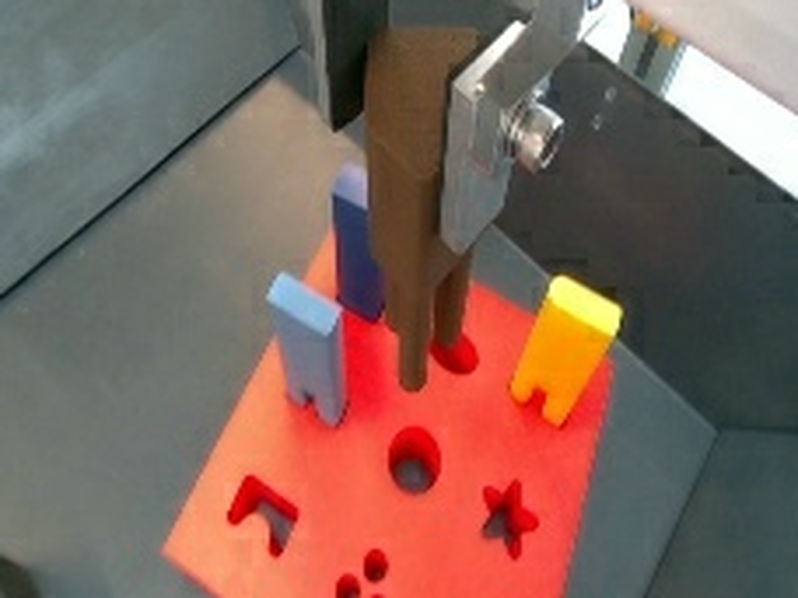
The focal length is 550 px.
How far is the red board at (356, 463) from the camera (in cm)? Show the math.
Physical span ~ 23.0 cm
Opposite edges: (238, 403), (565, 571)
Apparent span = sqrt((565 - 238)**2 + (571 - 403)**2) = 368 px
Depth = focal length * physical span / apparent span = 550 * 23.0 / 368 = 34.4 cm
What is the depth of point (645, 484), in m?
0.415
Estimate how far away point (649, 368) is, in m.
0.455
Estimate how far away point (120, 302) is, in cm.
46.9
